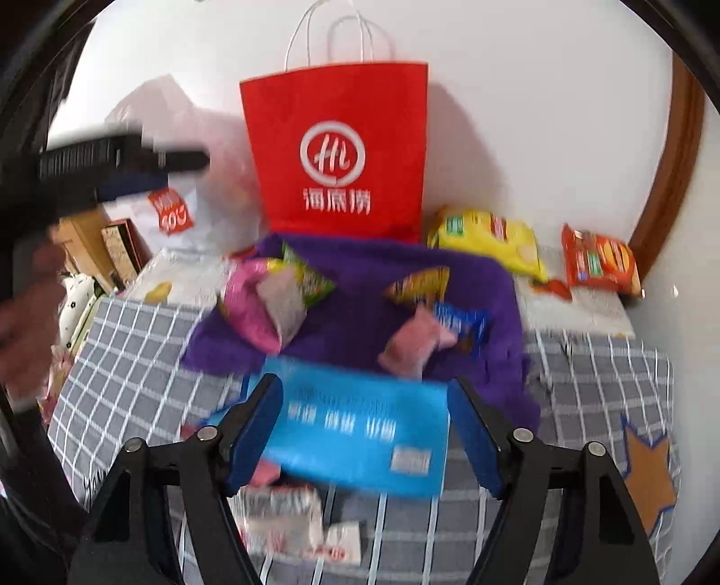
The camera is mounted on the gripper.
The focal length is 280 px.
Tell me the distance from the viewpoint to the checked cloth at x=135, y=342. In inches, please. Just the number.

11.3

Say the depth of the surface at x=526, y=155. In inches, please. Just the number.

12.9

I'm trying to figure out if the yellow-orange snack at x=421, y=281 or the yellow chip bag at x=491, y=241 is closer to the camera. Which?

yellow-orange snack

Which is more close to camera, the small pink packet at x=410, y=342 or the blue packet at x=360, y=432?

blue packet

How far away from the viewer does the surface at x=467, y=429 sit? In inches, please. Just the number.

3.4

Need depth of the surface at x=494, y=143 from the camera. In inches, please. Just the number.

13.1

